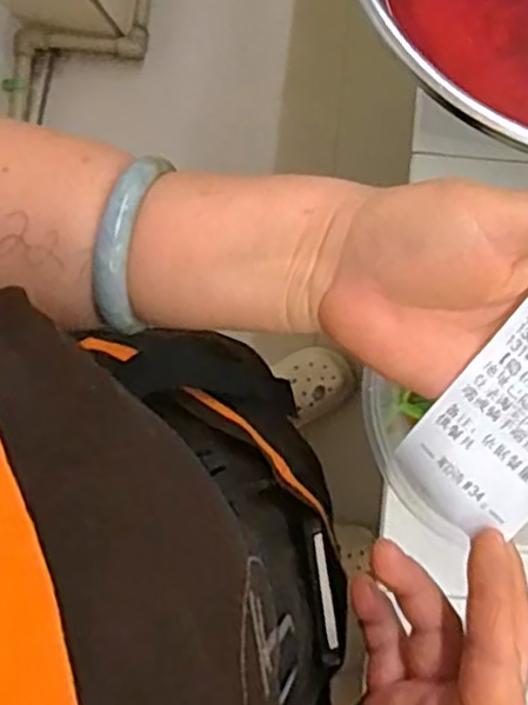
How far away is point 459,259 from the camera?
0.816 feet

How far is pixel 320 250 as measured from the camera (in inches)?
10.95

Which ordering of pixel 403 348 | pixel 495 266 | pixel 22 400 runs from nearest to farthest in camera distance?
1. pixel 22 400
2. pixel 495 266
3. pixel 403 348

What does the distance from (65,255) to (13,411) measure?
3.74 inches

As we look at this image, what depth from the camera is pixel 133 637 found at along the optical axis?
212 mm

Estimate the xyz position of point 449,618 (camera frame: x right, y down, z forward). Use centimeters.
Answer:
(7.6, 10.4, 30.8)

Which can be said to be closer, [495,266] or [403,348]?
[495,266]

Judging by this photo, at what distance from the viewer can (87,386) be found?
0.24 meters

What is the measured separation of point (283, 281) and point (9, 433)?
0.371 ft

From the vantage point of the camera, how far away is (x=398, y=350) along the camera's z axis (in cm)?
27.9

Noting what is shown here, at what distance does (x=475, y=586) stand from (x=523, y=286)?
4.41 inches

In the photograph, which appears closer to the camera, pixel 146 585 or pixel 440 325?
pixel 146 585

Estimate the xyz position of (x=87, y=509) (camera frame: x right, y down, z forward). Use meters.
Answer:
(-0.044, 0.039, 0.216)

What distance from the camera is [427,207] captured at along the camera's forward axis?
25.0cm

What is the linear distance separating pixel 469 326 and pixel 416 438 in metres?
0.05

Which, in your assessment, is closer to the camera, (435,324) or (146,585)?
(146,585)

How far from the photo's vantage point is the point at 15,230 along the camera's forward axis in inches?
11.46

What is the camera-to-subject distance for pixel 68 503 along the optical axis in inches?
8.38

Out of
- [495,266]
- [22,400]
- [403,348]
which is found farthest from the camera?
[403,348]

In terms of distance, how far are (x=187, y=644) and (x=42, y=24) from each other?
1.30 m

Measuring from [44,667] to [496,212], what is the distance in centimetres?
17.9

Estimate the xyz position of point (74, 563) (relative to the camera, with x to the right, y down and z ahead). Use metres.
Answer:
(-0.045, 0.050, 0.208)

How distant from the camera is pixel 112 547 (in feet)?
0.71
